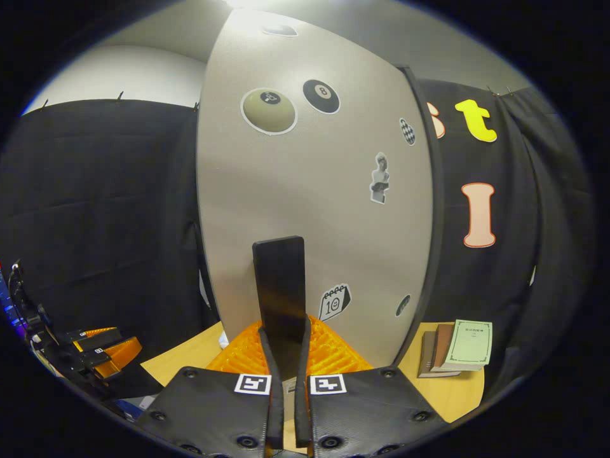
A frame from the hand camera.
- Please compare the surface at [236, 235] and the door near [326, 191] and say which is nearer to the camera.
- the surface at [236, 235]
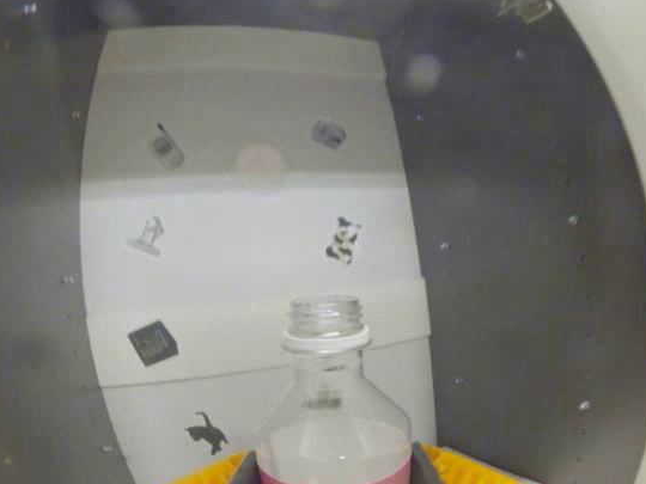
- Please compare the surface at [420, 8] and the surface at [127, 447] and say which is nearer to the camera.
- the surface at [127, 447]
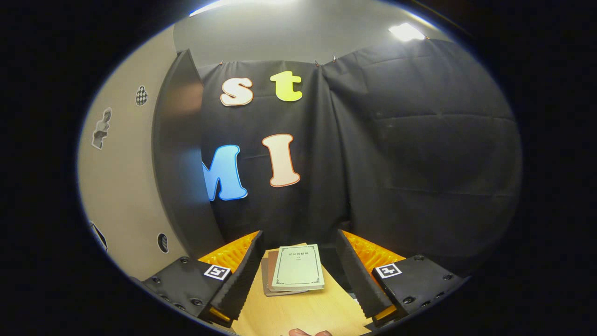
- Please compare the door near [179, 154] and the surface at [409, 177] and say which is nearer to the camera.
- the door near [179, 154]
